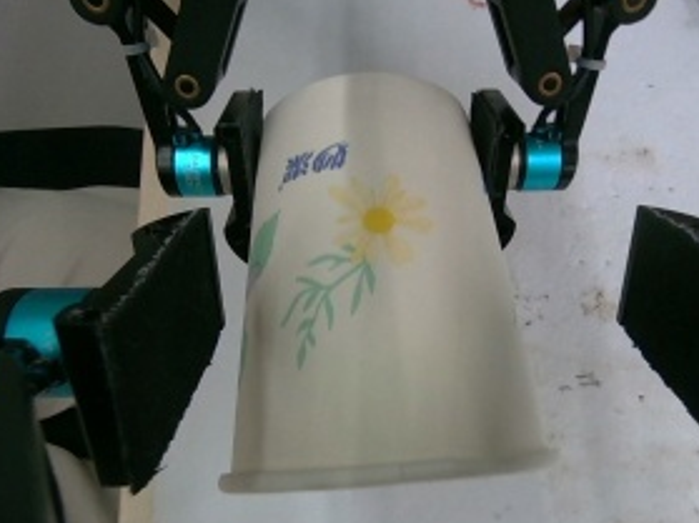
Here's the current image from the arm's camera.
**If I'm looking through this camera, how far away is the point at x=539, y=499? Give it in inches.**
7.4 inches

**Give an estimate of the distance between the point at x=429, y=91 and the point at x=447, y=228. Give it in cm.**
3.9 centimetres

